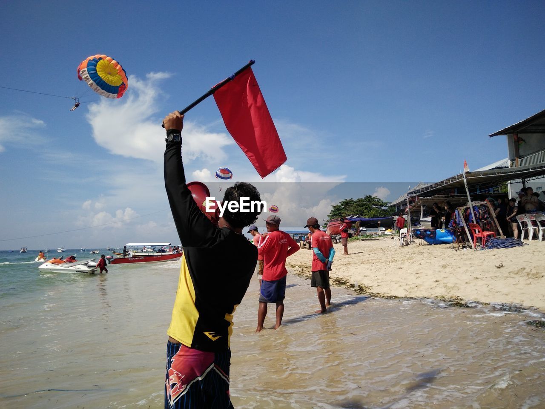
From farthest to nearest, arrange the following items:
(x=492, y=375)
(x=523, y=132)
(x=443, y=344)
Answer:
1. (x=523, y=132)
2. (x=443, y=344)
3. (x=492, y=375)

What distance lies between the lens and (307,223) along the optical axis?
6.98 metres

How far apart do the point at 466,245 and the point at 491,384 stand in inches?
419

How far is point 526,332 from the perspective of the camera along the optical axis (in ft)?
15.3

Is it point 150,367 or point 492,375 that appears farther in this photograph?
point 150,367

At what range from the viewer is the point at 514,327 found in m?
4.91

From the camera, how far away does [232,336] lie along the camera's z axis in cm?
584

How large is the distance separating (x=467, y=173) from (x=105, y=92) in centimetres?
1334

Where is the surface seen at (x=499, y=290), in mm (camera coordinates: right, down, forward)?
(4581, 1739, 6766)

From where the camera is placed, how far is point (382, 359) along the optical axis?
4191 mm

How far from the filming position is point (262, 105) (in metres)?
2.99

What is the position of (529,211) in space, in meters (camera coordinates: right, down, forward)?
(9.90, 0.25, 12.90)

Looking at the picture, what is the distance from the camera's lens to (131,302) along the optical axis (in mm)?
10898

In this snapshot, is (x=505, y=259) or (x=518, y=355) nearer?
(x=518, y=355)

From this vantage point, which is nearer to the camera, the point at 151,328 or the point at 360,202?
the point at 151,328

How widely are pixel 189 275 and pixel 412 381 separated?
119 inches

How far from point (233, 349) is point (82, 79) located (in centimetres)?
664

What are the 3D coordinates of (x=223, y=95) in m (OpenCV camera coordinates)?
(-0.43, -0.95, 2.94)

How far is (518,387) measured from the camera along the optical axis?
3162 mm

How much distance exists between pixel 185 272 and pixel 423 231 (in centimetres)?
1553

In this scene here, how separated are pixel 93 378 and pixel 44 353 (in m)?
2.16

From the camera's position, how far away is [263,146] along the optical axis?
2.86m

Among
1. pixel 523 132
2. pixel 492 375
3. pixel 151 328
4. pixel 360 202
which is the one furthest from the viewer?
pixel 360 202
